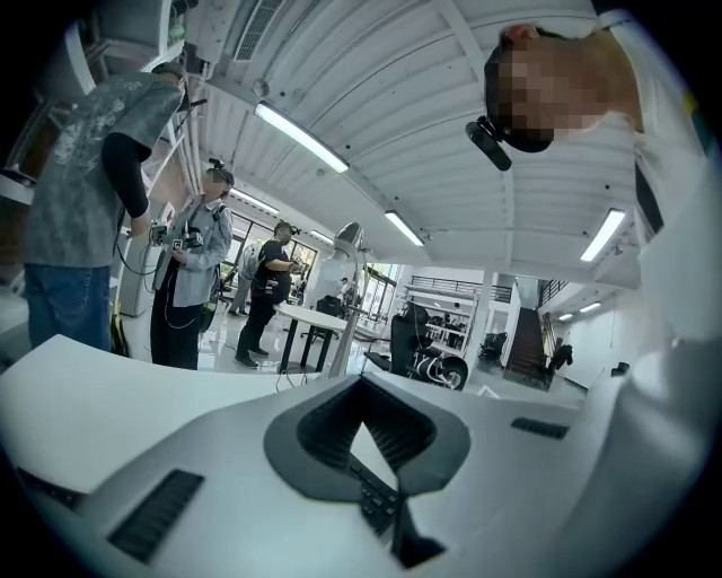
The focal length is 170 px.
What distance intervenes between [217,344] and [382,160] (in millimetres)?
3355

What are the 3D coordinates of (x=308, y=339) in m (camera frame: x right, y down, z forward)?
(-0.706, 0.652, 2.208)

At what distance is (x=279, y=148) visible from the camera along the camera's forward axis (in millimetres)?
2062

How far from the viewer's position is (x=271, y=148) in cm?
206.6

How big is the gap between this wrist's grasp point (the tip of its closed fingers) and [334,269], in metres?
0.285

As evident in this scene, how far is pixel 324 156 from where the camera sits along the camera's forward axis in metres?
1.698

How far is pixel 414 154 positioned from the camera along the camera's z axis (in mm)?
1752

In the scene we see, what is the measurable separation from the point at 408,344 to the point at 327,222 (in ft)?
13.799

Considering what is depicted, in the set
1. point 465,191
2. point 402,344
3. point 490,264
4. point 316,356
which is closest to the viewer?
point 402,344

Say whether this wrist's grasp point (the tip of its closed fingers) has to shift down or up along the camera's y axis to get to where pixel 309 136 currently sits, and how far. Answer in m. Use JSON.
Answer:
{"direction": "up", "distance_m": 1.717}

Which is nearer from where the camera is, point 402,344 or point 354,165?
point 402,344

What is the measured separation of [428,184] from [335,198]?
6.205ft

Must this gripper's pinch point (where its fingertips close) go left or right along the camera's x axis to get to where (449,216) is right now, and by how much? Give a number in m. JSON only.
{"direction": "right", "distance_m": 1.644}

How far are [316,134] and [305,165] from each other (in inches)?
29.78

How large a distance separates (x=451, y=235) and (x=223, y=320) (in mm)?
4974

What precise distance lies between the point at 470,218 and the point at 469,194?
0.656 metres

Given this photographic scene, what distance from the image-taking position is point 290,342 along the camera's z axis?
1.807 metres

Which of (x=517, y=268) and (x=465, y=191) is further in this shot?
(x=517, y=268)

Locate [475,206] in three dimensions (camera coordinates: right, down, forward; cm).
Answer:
(185.0, -137.6, 227.3)

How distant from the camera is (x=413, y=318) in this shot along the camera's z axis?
1.456 metres

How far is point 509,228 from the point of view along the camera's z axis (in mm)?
2323

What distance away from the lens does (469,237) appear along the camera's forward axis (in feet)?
10.518

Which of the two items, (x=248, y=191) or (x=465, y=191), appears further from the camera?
(x=248, y=191)

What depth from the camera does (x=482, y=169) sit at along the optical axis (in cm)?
158.8

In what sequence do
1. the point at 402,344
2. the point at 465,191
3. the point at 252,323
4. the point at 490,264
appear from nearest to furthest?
1. the point at 402,344
2. the point at 252,323
3. the point at 465,191
4. the point at 490,264

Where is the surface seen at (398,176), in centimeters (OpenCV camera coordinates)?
(57.4, -172.7, 225.0)

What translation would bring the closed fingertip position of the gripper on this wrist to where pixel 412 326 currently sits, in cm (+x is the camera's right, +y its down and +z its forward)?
(43.7, 25.4, 130.6)
